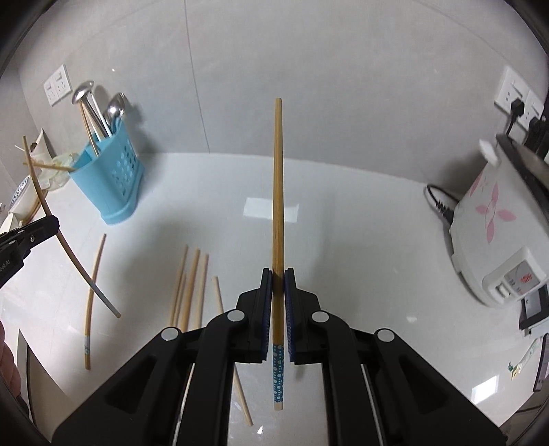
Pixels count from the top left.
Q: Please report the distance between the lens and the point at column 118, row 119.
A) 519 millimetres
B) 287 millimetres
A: B
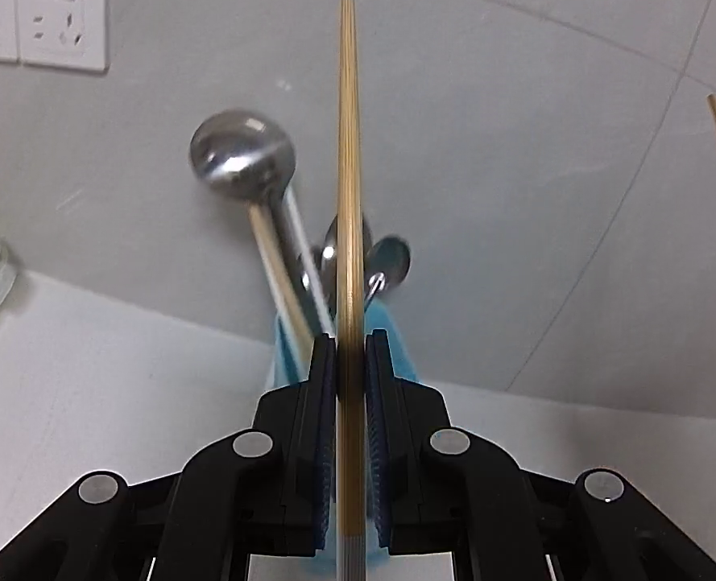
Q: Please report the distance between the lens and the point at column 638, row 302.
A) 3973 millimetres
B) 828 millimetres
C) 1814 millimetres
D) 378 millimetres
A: D
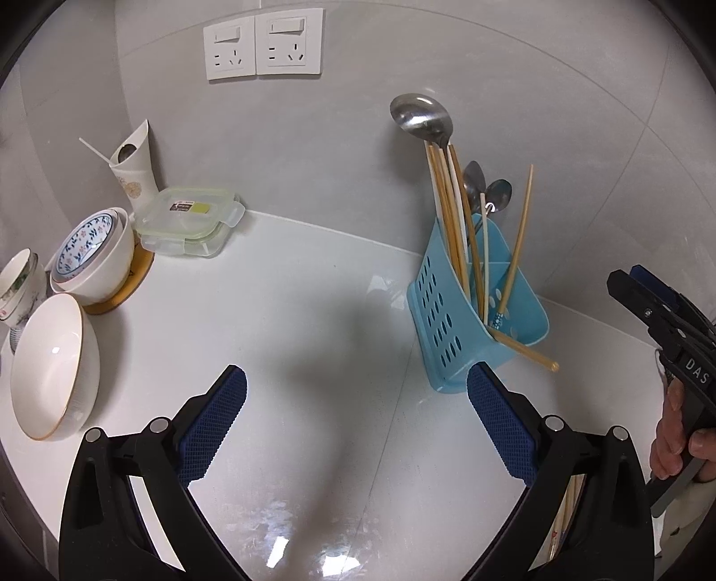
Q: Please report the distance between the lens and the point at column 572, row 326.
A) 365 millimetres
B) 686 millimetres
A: A
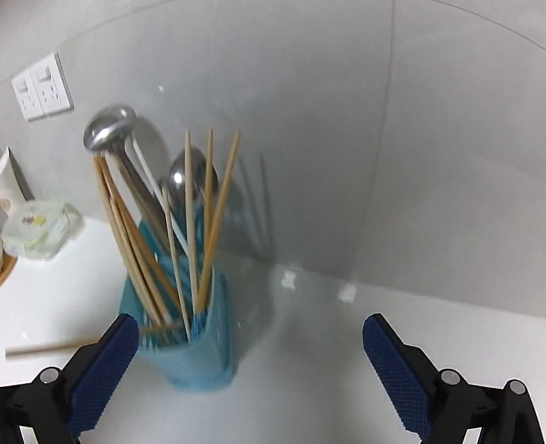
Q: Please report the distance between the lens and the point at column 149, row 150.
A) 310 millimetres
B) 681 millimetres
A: A
